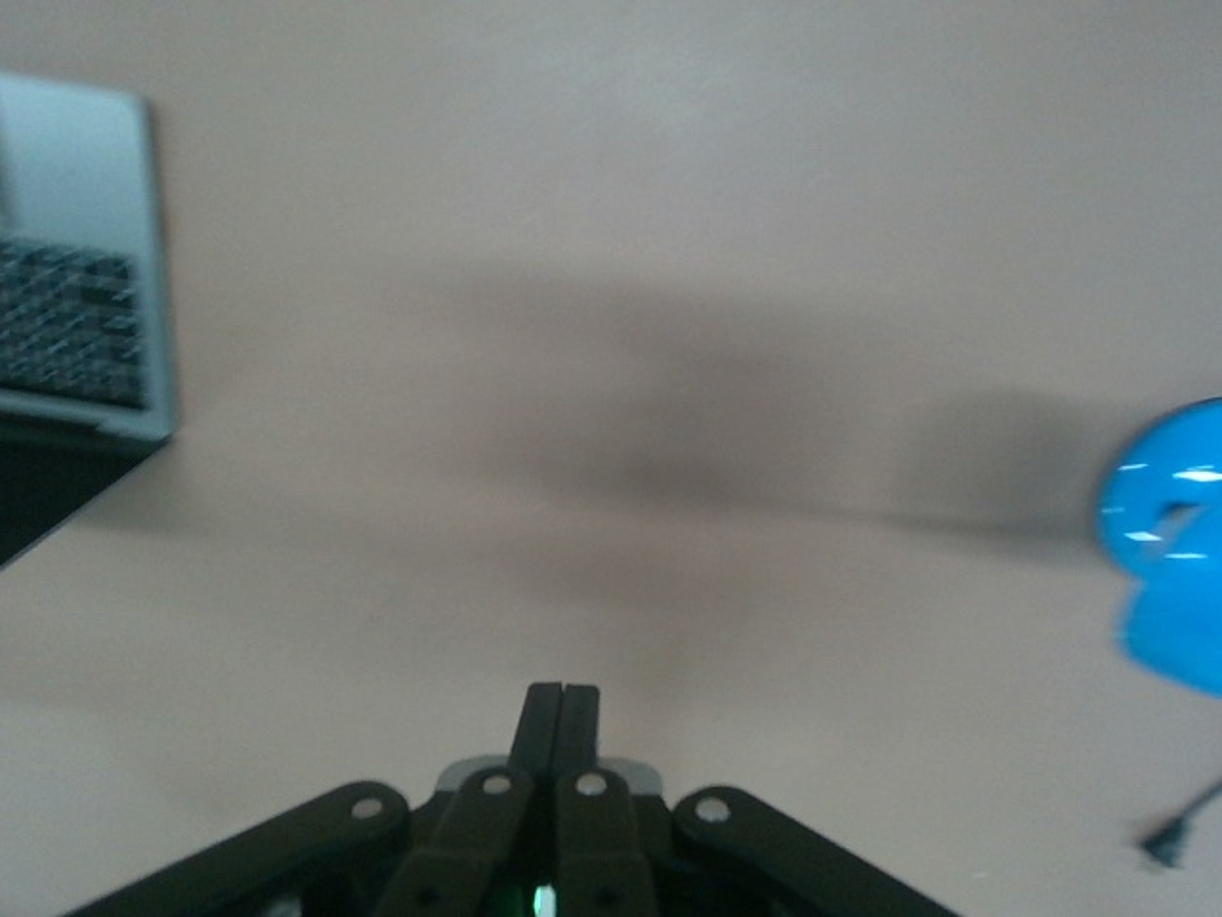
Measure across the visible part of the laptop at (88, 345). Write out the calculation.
True span ≈ 23.7 cm
Opposite edges: (88, 86), (88, 499)
Apparent span = 499 - 86 = 413 px
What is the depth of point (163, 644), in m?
0.574
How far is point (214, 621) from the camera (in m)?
0.564
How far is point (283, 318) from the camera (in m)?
0.472
